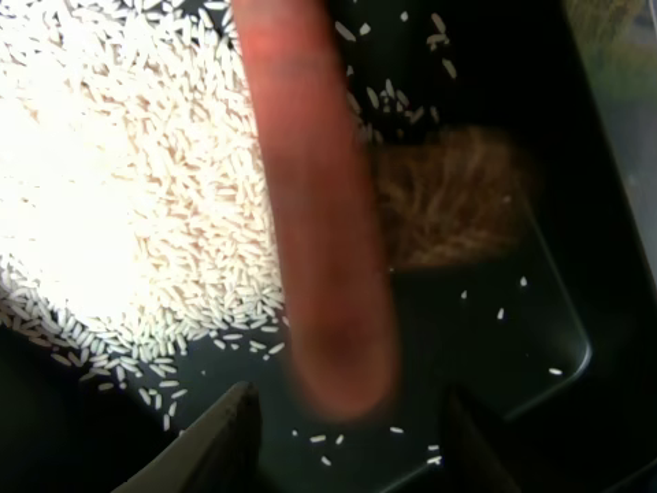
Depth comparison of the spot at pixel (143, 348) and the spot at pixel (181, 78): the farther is the spot at pixel (143, 348).
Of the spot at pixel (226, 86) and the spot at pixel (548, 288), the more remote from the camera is the spot at pixel (548, 288).
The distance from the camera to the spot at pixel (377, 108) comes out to 137 millimeters.
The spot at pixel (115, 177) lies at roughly 134 millimeters from the camera.
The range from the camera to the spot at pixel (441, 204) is 141 millimeters.
